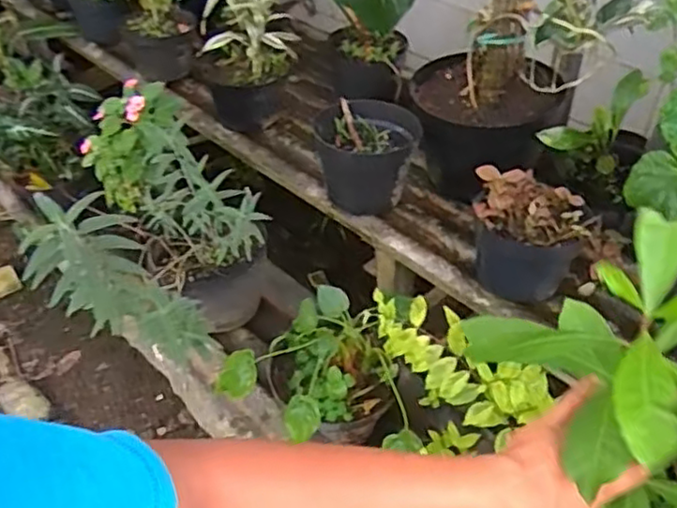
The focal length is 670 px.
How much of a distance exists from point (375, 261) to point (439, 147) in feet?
0.776

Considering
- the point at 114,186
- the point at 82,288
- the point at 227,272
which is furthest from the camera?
the point at 114,186

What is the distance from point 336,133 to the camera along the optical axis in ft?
3.981

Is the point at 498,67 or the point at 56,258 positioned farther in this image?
the point at 498,67

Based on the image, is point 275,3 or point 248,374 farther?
point 275,3

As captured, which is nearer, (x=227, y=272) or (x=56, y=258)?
(x=56, y=258)

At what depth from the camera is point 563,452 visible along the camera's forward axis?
532 mm

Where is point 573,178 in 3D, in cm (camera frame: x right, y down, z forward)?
(41.6, -13.4, 118.1)

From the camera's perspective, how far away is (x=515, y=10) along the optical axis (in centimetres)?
109.2

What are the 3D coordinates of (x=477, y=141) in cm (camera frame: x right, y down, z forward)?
(24.5, -19.8, 117.2)

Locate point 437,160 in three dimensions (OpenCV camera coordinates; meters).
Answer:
(0.182, -0.171, 1.227)

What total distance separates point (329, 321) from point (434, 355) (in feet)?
0.633

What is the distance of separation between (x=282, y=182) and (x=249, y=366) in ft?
1.575

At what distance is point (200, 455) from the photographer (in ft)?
1.419

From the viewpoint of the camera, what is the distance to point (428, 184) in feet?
4.351

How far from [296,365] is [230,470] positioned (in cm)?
69.6

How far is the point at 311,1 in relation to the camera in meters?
2.495

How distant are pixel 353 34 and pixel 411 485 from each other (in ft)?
3.764

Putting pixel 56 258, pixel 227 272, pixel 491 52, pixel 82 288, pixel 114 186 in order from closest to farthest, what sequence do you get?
pixel 56 258 → pixel 82 288 → pixel 491 52 → pixel 227 272 → pixel 114 186

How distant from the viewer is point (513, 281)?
3.454 feet

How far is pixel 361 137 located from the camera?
1201mm

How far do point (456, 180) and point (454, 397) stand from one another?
1.559ft

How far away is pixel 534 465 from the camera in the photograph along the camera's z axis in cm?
50.8
